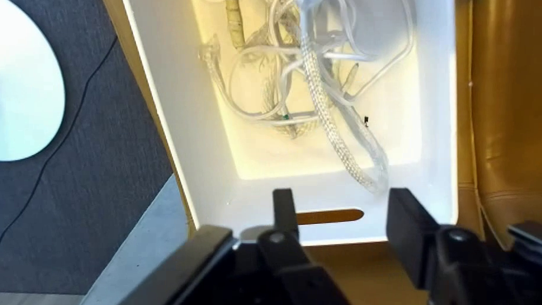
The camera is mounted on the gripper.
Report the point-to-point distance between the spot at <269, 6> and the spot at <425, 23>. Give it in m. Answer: About 0.190 metres apart.
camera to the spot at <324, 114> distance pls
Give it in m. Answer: The camera is 0.592 metres from the spot at <324, 114>.
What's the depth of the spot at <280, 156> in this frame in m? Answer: Looks like 0.629 metres.
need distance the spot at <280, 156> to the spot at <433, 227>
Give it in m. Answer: Somewhere around 0.497 metres.
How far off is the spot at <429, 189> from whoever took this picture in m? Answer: I'd say 0.517 metres.
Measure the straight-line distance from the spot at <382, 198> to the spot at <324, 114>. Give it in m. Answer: The distance is about 0.141 metres.
